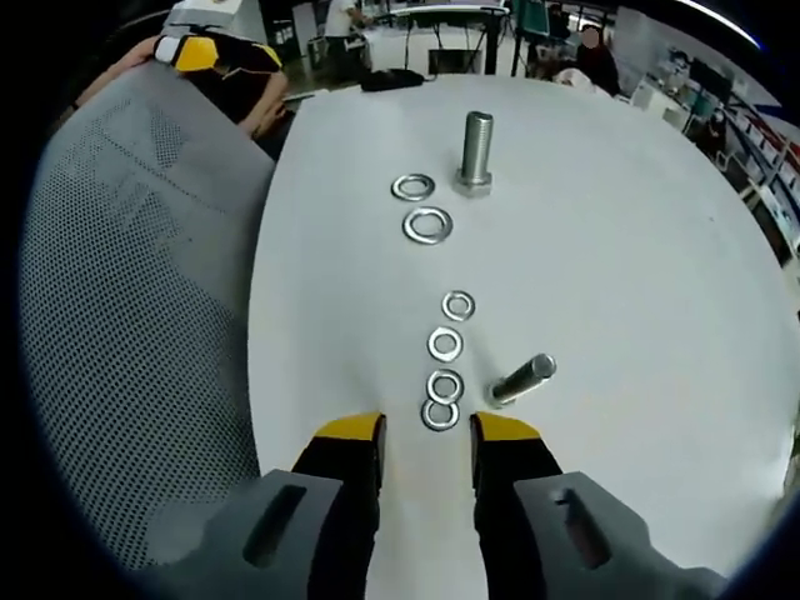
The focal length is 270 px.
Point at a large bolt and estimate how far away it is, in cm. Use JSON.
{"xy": [473, 178], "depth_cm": 18.6}
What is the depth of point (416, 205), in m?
0.196
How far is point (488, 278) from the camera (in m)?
0.161
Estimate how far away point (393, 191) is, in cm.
20.6
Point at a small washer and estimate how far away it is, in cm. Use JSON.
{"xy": [415, 178], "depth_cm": 21.2}
